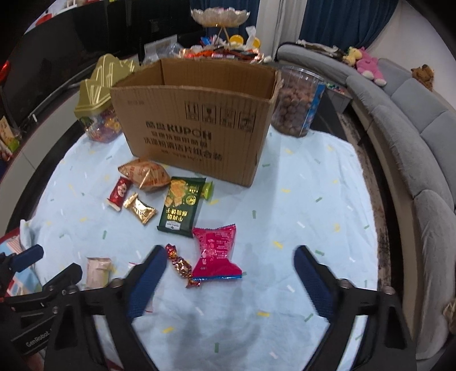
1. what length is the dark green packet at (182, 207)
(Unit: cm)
Approximately 8.5 centimetres
